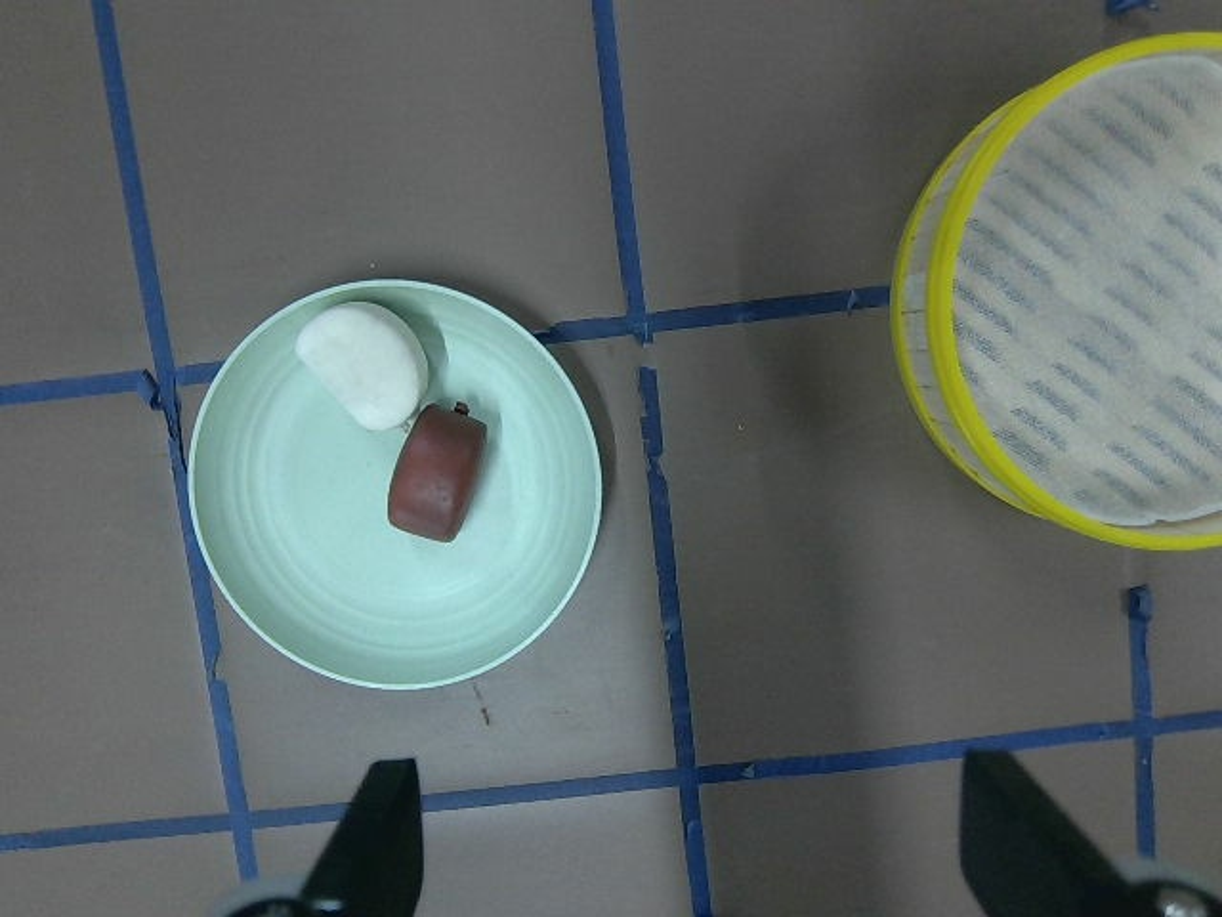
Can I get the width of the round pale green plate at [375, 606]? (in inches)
7.8 in
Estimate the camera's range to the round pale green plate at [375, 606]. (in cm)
45.5 cm
